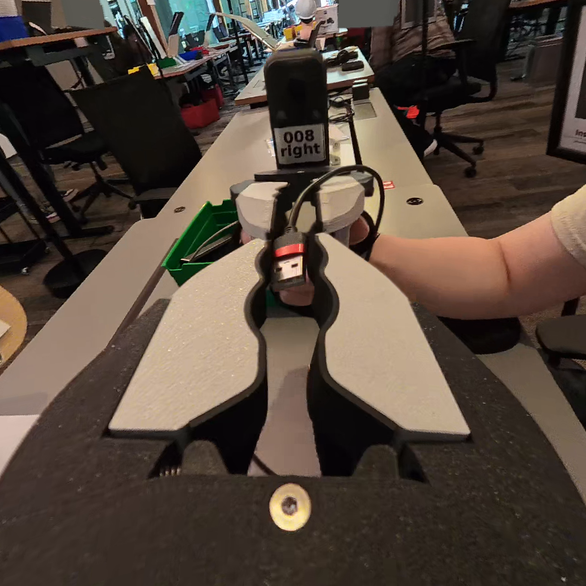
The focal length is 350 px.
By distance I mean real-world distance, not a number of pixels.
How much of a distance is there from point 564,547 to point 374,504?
27 mm

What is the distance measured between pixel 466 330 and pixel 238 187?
352 millimetres

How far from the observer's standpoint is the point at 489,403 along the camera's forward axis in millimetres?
70

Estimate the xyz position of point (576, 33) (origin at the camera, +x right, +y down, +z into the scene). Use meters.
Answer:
(0.532, -0.489, 0.605)

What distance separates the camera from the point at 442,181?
2.183 m

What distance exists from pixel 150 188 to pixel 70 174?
10.518ft

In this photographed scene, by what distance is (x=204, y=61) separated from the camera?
422.7 cm

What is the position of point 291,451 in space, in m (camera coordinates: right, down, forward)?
(-0.001, 0.165, 0.382)

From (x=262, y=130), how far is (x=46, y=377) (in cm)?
128.7

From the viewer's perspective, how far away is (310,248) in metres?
0.127

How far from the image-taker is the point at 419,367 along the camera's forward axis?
0.254ft

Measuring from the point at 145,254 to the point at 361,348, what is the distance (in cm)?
76.2

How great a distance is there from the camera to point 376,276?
104 mm

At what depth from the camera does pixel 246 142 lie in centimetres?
136.1

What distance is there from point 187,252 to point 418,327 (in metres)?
0.544

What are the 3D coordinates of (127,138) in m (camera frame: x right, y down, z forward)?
(-0.670, -0.630, 1.350)

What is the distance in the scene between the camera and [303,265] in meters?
0.126

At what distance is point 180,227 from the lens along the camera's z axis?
2.729ft
